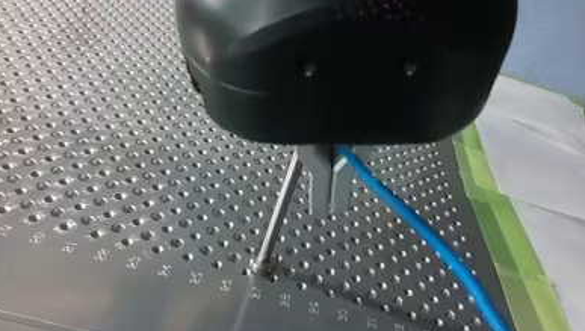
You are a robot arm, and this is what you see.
farther of pixel (306, 189) and the upright post at (278, 212): pixel (306, 189)
pixel (221, 209) camera distance (mm): 352
distance from camera to pixel (34, 79) (mm): 421
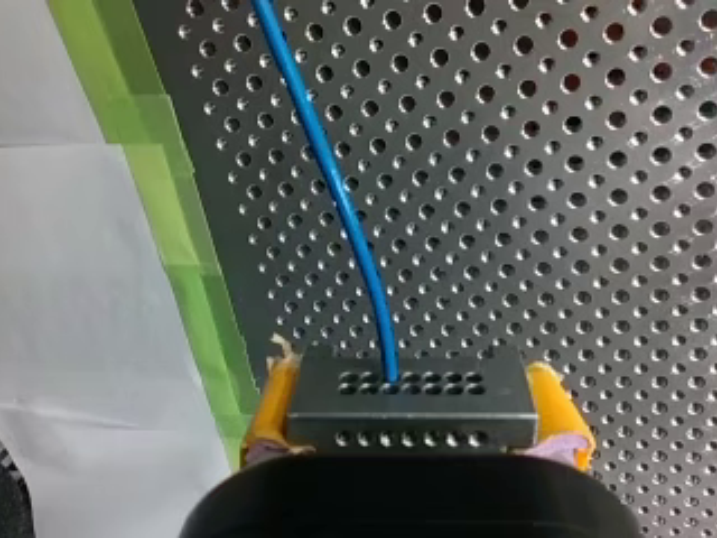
farther of pixel (319, 187) and the white sheet at (45, 245): white sheet at (45, 245)
pixel (101, 43) camera distance (mm): 378
distance from camera to pixel (54, 294) (mm): 504
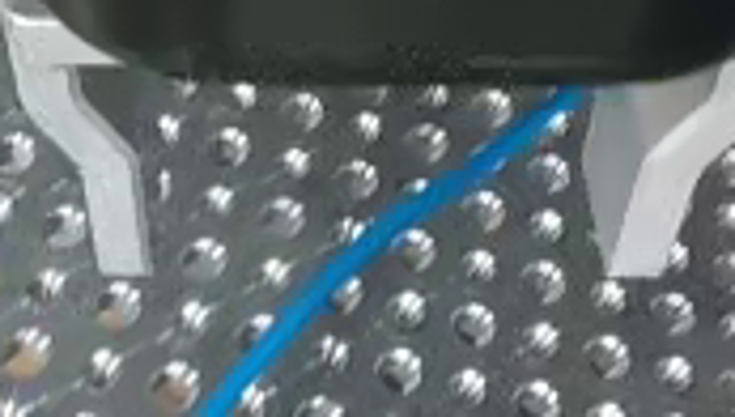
pixel (31, 368) camera distance (mm): 236
distance from camera to pixel (359, 385) (mm): 252
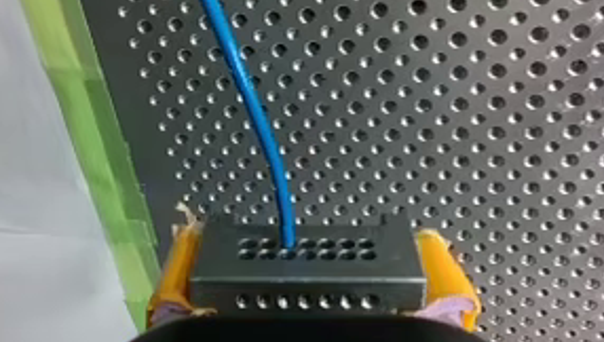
the perforated metal table at (535, 47) camera distance (mm): 336
distance from camera to pixel (558, 62) (mm): 338
